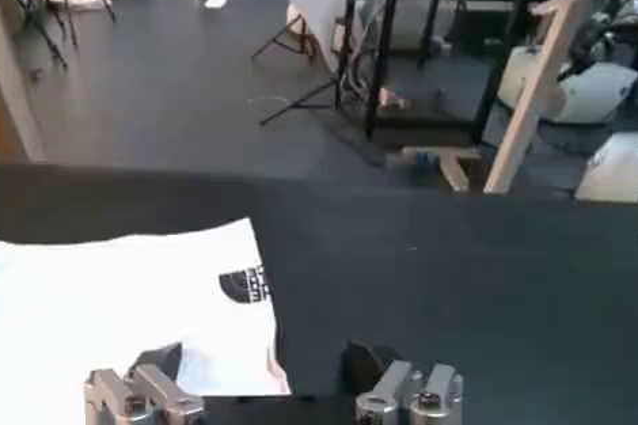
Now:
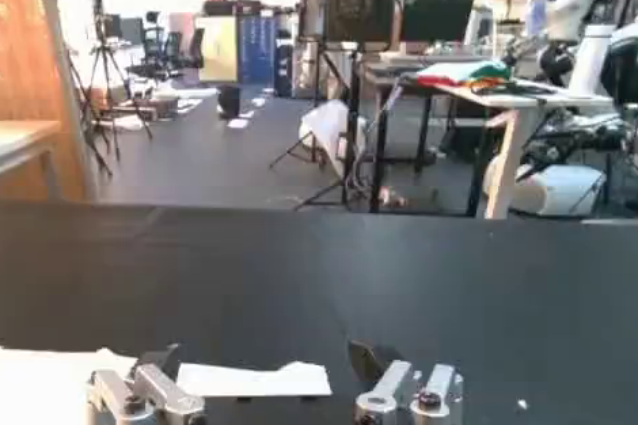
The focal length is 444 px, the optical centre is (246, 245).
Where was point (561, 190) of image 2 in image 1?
[586, 95]
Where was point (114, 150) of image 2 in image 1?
[70, 35]
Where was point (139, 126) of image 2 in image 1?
[100, 5]
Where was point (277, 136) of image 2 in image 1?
[261, 19]
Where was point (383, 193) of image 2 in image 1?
[381, 94]
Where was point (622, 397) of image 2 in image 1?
out of view
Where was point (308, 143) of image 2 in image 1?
[297, 29]
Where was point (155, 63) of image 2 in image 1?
out of view
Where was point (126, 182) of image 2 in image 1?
[85, 77]
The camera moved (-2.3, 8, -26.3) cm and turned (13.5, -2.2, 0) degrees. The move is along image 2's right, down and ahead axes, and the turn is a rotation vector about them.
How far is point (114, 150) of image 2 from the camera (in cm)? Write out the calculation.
Same point in image 1: (70, 35)
Lens distortion: small
With the camera's turn undone = (70, 35) rotated by (-13.5, 2.2, 0) degrees = (102, 154)
Shift in x = 102 − 114 = -12 px
Pixels from centre = 102 − 246 = -144 px
Depth = (focal length × move right − pixels from centre × move ahead) ÷ shift = (444 × (-2.3) − (-144) × (-26.3)) ÷ (-12) = (-1021.2 − 3787.2) ÷ (-12) = -4808.4 ÷ (-12) = 400.7 cm
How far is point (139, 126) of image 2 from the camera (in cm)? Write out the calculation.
Same point in image 1: (100, 5)
Lens distortion: small
With the camera's turn undone = (100, 5) rotated by (-13.5, 2.2, 0) degrees = (131, 129)
Shift in x = 131 − 139 = -8 px, too small to triangulate
Estimated depth ≈ 492.1 cm
